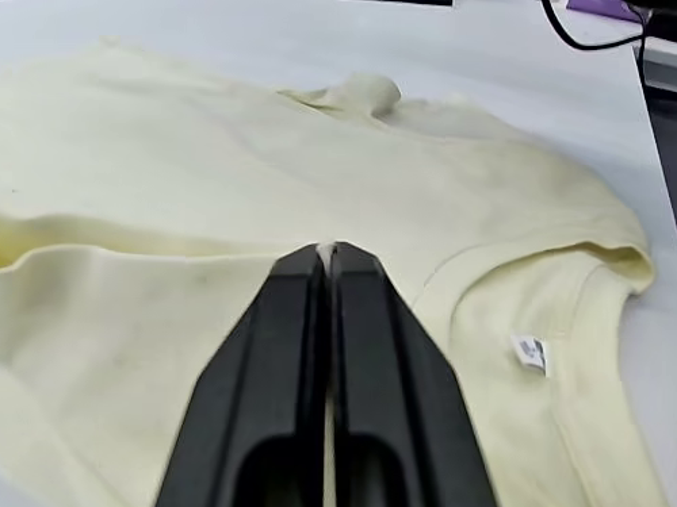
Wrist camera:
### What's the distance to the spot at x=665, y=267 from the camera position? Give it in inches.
8.9 in

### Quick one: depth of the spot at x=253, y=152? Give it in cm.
27.5 cm

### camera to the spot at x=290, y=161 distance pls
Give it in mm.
268 mm

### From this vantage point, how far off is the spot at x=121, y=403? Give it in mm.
140 mm

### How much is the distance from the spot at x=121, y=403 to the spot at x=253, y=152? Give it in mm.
179 mm

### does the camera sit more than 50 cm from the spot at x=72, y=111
no

